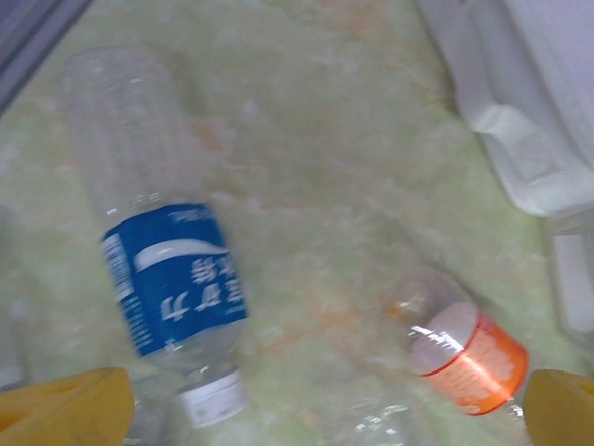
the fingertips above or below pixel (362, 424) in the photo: Above.
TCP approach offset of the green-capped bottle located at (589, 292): 16.3cm.
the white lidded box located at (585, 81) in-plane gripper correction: Right 15.4cm, then up 4.2cm.
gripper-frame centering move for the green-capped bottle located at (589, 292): Right 18.8cm, then down 9.7cm.
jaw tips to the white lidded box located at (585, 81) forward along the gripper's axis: 18.8cm.
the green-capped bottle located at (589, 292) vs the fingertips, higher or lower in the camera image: Higher.
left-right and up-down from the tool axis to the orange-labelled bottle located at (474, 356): Right 8.3cm, then down 9.3cm.
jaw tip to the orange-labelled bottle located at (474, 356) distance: 15.7cm.
